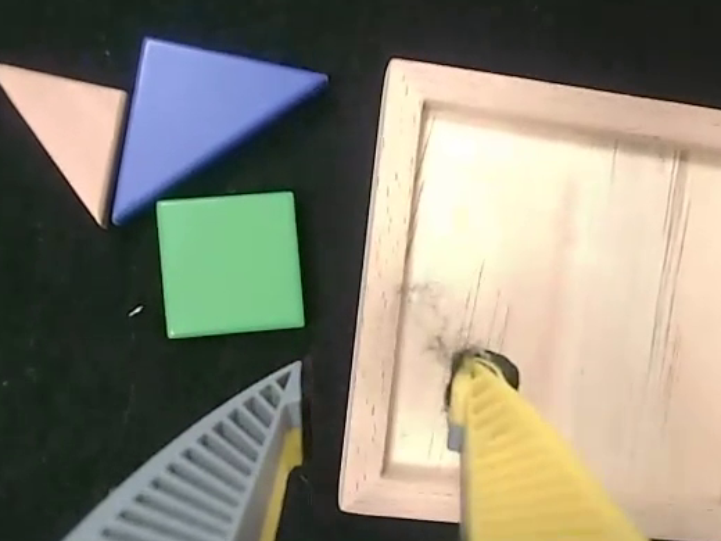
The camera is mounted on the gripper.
From the viewpoint of this photo, pixel (x=700, y=418) is 177mm away.
Looking through the camera, pixel (x=326, y=83) is about 168mm away.
From where the picture was taken, pixel (x=340, y=101) is about 172mm away.
Pixel (x=171, y=389) is at a depth of 164mm.
